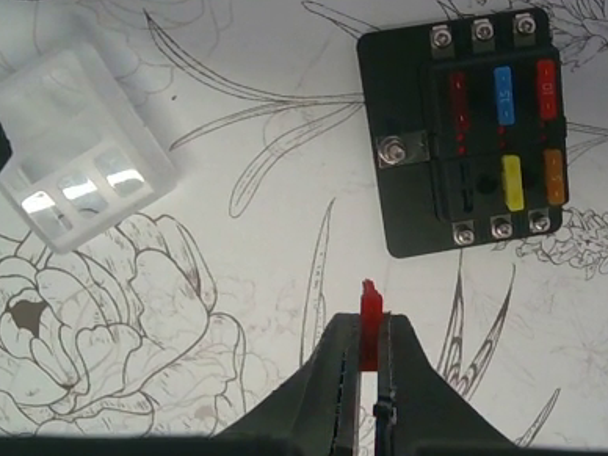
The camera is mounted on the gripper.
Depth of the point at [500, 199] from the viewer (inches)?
That's 8.6 in.
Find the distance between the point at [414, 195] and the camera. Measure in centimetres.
The depth is 23.4 cm.
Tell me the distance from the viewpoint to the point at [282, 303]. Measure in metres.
Close to 0.252 m.
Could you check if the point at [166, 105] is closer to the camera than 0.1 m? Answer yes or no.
No
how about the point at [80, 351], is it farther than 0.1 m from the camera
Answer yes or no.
Yes
